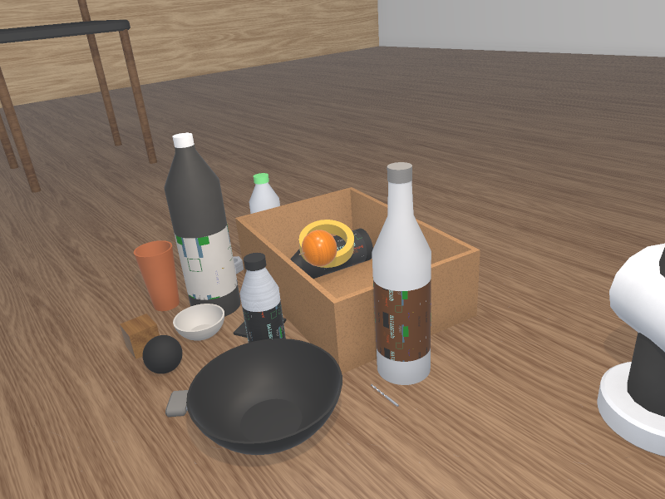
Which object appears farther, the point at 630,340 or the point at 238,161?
the point at 238,161

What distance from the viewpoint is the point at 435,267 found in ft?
2.573

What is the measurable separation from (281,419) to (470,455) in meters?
0.237

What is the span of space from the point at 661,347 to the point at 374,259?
1.081 ft

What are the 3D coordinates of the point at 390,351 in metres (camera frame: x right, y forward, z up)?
(0.078, 0.717, -0.137)

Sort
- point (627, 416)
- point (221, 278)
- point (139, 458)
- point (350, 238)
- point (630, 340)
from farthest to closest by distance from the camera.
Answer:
point (350, 238)
point (221, 278)
point (630, 340)
point (139, 458)
point (627, 416)

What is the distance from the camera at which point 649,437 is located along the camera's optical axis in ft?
1.943

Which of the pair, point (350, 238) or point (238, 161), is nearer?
point (350, 238)

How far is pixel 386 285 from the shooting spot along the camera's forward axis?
0.674 meters

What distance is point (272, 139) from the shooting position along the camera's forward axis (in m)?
2.041

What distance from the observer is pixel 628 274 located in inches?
23.61

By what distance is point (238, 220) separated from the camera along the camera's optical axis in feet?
3.284

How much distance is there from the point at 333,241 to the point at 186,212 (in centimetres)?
24.4

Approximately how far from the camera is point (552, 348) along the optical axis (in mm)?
781

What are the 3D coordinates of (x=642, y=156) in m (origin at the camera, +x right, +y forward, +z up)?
(0.892, 1.530, 0.266)

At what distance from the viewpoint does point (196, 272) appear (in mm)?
883

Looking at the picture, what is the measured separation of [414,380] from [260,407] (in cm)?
21.2

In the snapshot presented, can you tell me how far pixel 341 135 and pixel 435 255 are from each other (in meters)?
1.188

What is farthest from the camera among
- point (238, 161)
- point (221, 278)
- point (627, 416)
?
point (238, 161)

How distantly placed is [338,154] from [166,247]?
94.4 centimetres

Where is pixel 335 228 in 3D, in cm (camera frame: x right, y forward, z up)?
(0.5, 100.5, 4.0)

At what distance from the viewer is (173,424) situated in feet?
2.294
